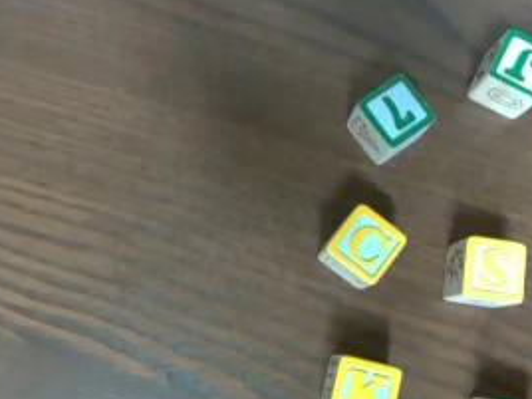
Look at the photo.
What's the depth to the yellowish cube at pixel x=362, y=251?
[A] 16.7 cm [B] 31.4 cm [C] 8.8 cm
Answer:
[B]
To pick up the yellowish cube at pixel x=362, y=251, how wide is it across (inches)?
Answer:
1.2 in
